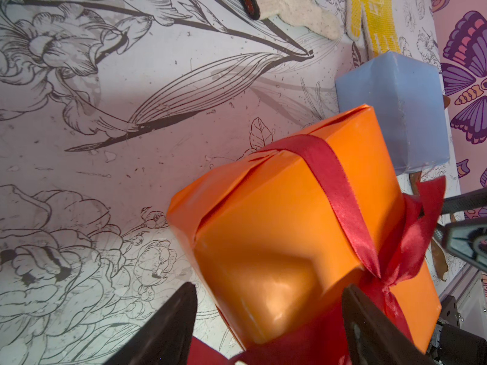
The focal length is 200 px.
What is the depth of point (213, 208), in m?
0.082
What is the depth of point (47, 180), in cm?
13.5
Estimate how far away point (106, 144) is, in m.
0.152
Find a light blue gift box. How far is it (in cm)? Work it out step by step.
Pixel: (397, 110)
Edges: (381, 54), (404, 172)
Size in the image = √((404 - 381)² + (172 - 54)²) = 120 px
True size ≈ 13.0 cm
Depth = focal length · true size / size in the image = 200 · 13.0 / 120 = 21.7 cm
